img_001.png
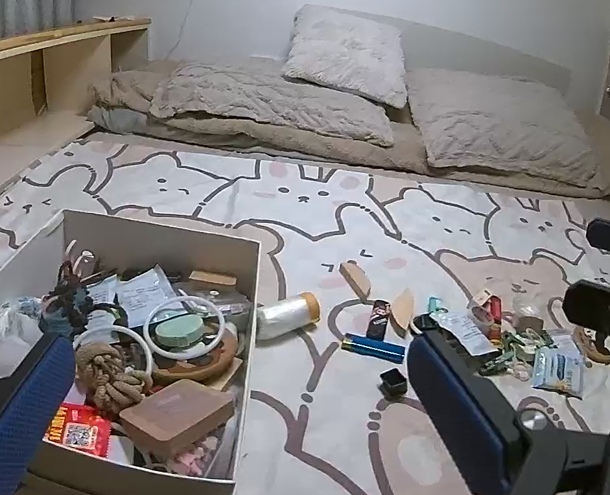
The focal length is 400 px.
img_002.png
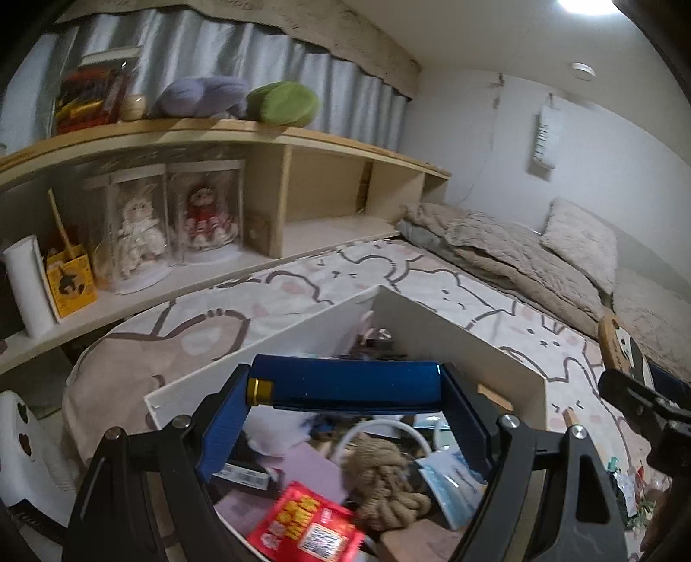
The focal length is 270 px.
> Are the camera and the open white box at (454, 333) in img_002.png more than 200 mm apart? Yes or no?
Yes.
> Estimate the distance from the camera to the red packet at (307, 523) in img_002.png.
The camera is separated from the red packet at (307, 523) in img_002.png by 126 mm.
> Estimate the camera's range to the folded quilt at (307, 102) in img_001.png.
The distance from the camera to the folded quilt at (307, 102) in img_001.png is 1061 mm.
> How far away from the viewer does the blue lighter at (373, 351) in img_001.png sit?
The camera's distance to the blue lighter at (373, 351) in img_001.png comes out to 493 mm.
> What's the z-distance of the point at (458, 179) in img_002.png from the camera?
The range from the camera to the point at (458, 179) in img_002.png is 1178 mm.
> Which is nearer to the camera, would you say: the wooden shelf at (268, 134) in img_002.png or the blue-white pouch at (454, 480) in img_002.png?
Weighing the wooden shelf at (268, 134) in img_002.png against the blue-white pouch at (454, 480) in img_002.png for camera distance, the nearer is the blue-white pouch.
